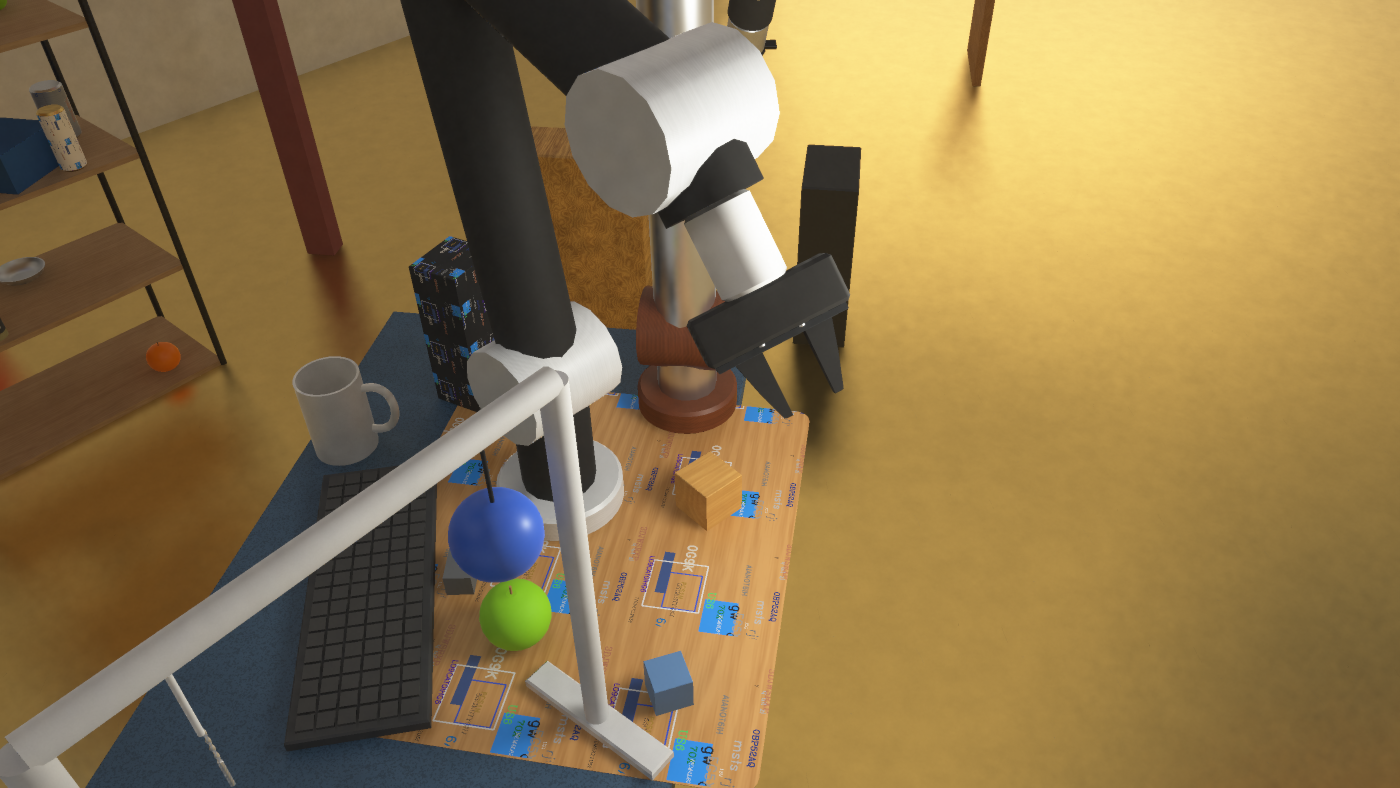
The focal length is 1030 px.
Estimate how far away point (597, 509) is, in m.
1.129
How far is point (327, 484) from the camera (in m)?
1.191
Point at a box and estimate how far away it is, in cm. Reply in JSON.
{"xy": [451, 317], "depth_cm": 121.9}
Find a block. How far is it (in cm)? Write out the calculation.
Pixel: (668, 683)
Edge pixels: (660, 656), (676, 709)
Size in pixels = √((676 − 660)² + (709 − 656)²) = 55 px
Real size ≈ 5.1 cm
Distance from the camera = focal length × real size ÷ size in pixels = 1030 × 5.1 ÷ 55 = 95.5 cm
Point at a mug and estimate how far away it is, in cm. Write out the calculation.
Pixel: (340, 411)
Edge pixels: (332, 356), (366, 456)
Size in pixels = √((366 − 332)² + (456 − 356)²) = 106 px
Real size ≈ 12.7 cm
Distance from the camera = focal length × real size ÷ size in pixels = 1030 × 12.7 ÷ 106 = 123.4 cm
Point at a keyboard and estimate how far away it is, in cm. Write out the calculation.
Pixel: (367, 627)
Edge pixels: (303, 616), (433, 619)
Size in pixels = √((433 − 303)² + (619 − 616)²) = 130 px
Real size ≈ 13.3 cm
Distance from the camera = focal length × real size ÷ size in pixels = 1030 × 13.3 ÷ 130 = 105.4 cm
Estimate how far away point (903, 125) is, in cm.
371.6
